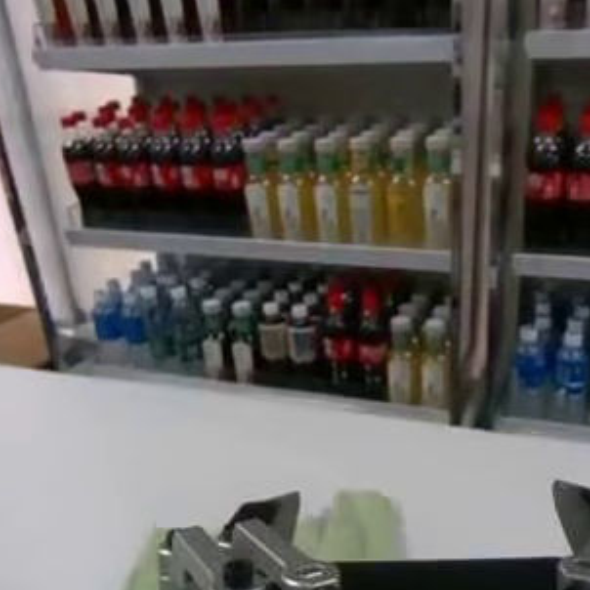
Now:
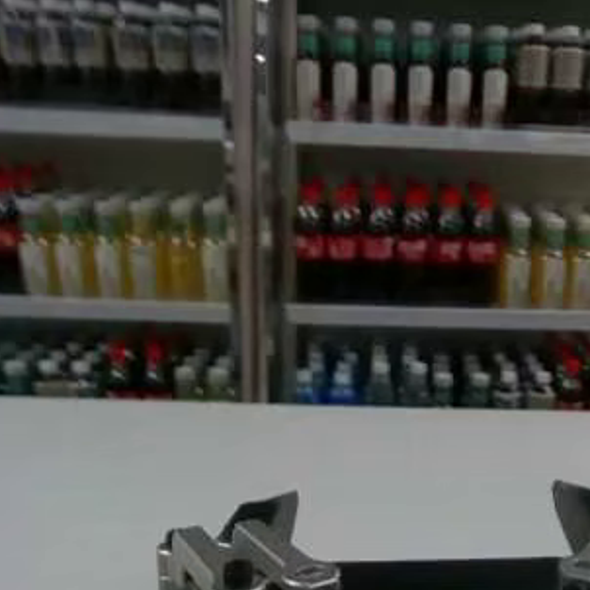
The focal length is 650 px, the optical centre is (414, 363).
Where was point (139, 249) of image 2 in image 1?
[358, 188]
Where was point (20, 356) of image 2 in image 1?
[247, 296]
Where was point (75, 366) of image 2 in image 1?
[295, 309]
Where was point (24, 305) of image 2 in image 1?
[250, 247]
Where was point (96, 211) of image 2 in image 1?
[316, 149]
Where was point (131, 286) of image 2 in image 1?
[349, 229]
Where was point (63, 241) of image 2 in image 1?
[284, 181]
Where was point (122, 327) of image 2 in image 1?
[340, 269]
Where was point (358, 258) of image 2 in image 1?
out of view
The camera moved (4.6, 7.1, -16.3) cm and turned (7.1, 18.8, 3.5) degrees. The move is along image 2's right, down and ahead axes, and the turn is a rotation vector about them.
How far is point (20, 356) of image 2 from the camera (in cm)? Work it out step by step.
Same point in image 1: (247, 296)
Lens distortion: small
Corrected for the turn = (247, 296) rotated by (-7.1, -18.8, -3.5) degrees = (-12, 392)
Disparity in y = 392 − 356 = 36 px
Pixels from centre = 392 − 363 = 29 px
Depth = (focal length × move down − pixels from centre × move ahead) ÷ disparity = (650 × 7.1 − 29 × (-16.3)) ÷ 36 = (4615 − (-472.7)) ÷ 36 = 5087.7 ÷ 36 = 141.3 cm
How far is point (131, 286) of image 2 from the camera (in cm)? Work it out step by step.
Same point in image 1: (349, 229)
Lens distortion: small
Corrected for the turn = (349, 229) rotated by (-7.1, -18.8, -3.5) degrees = (114, 315)
Disparity in y = 315 − 286 = 29 px
Pixels from centre = 315 − 363 = -48 px
Depth = (focal length × move down − pixels from centre × move ahead) ÷ disparity = (650 × 7.1 − (-48) × (-16.3)) ÷ 29 = (4615 − 782.4) ÷ 29 = 3832.6 ÷ 29 = 132.2 cm
